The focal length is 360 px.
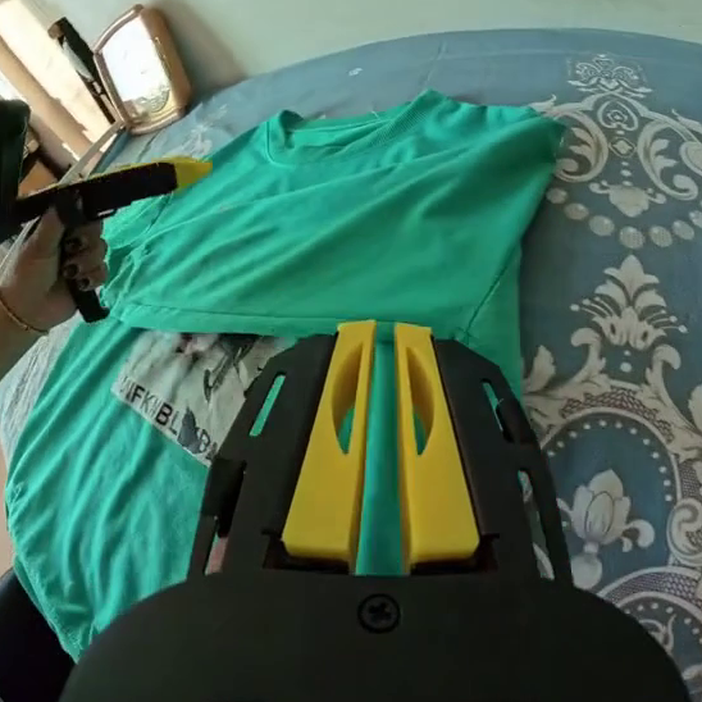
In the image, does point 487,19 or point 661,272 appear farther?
point 487,19

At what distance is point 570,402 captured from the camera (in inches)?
8.90

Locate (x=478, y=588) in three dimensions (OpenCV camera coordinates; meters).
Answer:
(0.020, 0.038, 0.048)

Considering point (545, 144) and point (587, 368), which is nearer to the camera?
point (587, 368)

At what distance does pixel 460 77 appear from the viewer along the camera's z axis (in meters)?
0.474

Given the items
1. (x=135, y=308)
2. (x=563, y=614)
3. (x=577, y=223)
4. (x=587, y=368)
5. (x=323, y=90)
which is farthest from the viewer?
(x=323, y=90)

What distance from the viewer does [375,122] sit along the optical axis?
0.478 metres

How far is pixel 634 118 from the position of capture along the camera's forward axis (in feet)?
1.009

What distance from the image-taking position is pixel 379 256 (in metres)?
0.359

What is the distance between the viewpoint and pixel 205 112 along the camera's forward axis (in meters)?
0.935

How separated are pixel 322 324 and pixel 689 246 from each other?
356 mm

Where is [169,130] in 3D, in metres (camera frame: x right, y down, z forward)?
(-0.646, -0.752, 1.031)

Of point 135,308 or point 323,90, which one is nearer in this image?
point 135,308

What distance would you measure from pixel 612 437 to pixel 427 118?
1.487ft

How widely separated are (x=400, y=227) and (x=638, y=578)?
372 mm

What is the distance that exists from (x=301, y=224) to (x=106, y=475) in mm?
406

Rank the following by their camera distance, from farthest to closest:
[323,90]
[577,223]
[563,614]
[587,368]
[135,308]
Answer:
[323,90] → [135,308] → [577,223] → [587,368] → [563,614]

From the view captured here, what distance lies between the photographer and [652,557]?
0.157 m

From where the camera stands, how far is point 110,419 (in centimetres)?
43.5

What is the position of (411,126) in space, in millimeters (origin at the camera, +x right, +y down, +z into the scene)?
(80, -312, 439)

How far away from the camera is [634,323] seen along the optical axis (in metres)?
0.226

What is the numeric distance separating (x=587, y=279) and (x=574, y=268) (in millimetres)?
16

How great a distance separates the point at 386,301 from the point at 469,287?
7.7 centimetres
